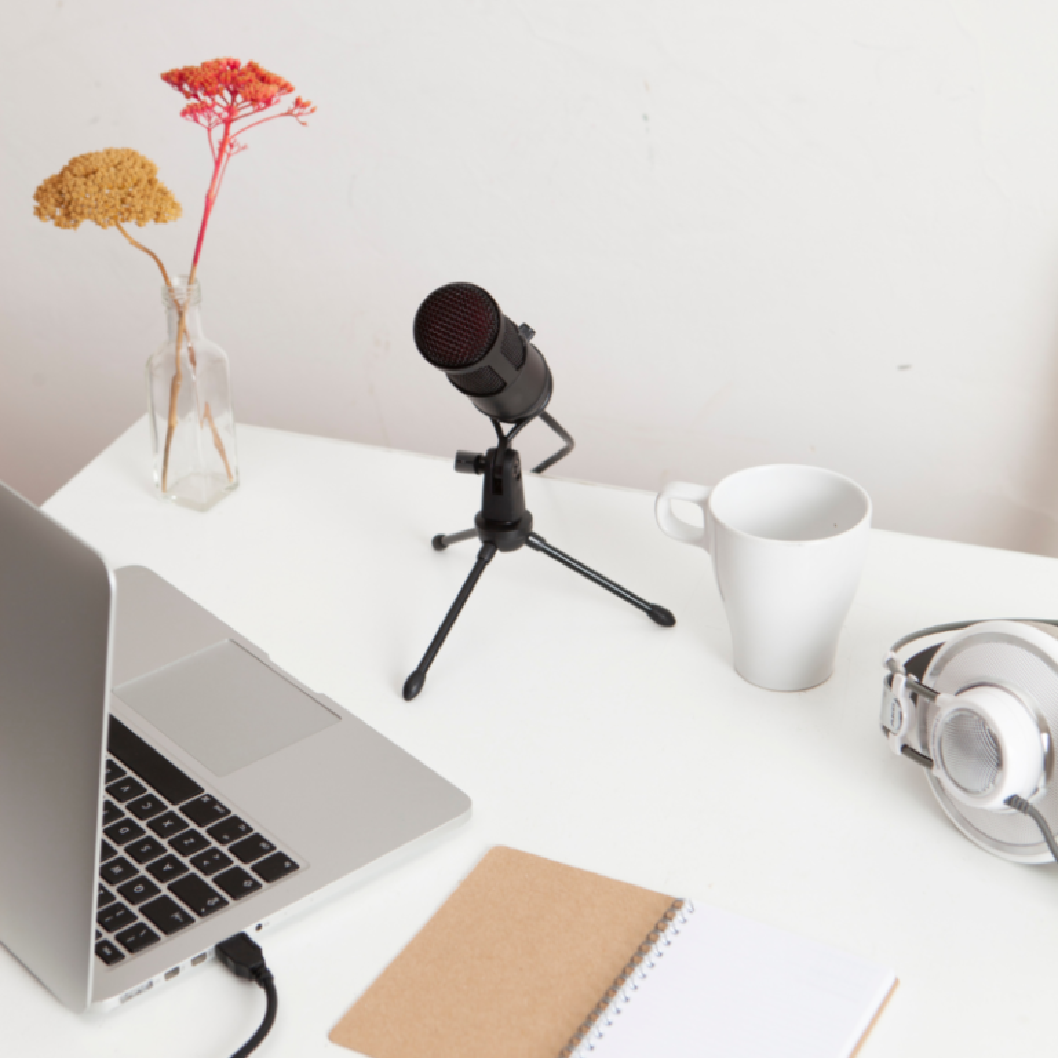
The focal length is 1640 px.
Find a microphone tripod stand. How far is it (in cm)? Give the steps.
Position in the image: (509, 533)
Edge pixels: (415, 696), (542, 412)
Apparent span = sqrt((542 - 415)^2 + (696 - 412)^2) = 311 px
Physical span: about 18.7 cm
Distance from the camera = focal length * physical span / apparent span = 1640 * 18.7 / 311 = 98.6 cm
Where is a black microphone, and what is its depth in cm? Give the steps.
Position in the image: (482, 351)
Edge pixels: (429, 296), (542, 411)
Apparent span = sqrt((542 - 429)^2 + (411 - 296)^2) = 161 px
Physical span: about 8.8 cm
Distance from the camera = focal length * physical span / apparent span = 1640 * 8.8 / 161 = 89.6 cm
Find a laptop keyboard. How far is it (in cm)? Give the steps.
Position in the image: (170, 852)
Edge pixels: (115, 717), (186, 926)
Apparent span = sqrt((186 - 115)^2 + (926 - 717)^2) = 221 px
Physical span: about 10.7 cm
Distance from the camera = focal length * physical span / apparent span = 1640 * 10.7 / 221 = 79.4 cm
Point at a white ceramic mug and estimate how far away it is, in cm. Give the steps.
Position in the image: (779, 564)
Edge pixels: (756, 467), (809, 685)
Apparent span = sqrt((809 - 756)^2 + (685 - 467)^2) = 224 px
Physical span: about 12.3 cm
Distance from the camera = focal length * physical span / apparent span = 1640 * 12.3 / 224 = 90.1 cm
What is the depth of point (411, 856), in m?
0.821
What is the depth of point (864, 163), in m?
1.308
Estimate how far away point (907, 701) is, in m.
0.818
